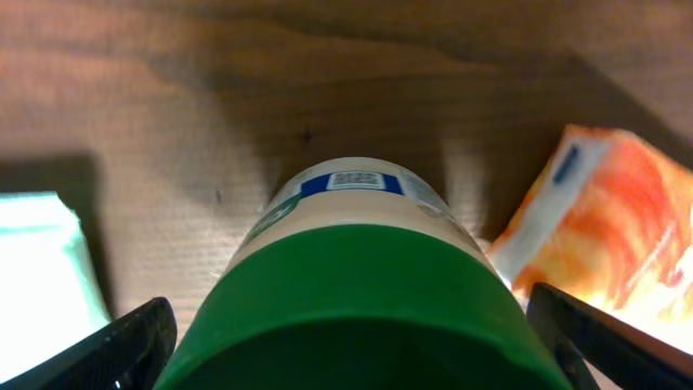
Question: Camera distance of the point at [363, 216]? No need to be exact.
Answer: 7 cm

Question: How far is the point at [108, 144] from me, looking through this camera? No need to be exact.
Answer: 12 cm

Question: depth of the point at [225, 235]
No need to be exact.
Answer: 13 cm

